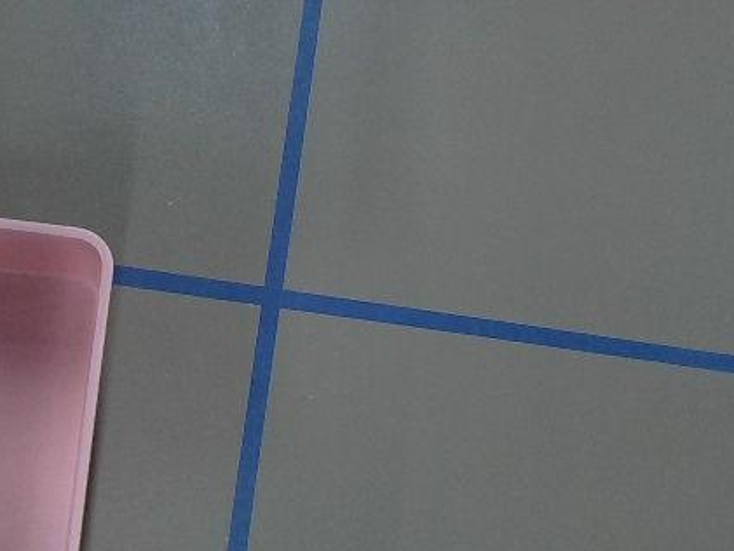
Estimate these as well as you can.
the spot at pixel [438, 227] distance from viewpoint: 45.1 centimetres
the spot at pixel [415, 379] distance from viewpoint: 43.9 centimetres
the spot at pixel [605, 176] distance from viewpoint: 47.9 centimetres
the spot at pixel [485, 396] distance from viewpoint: 44.8 centimetres
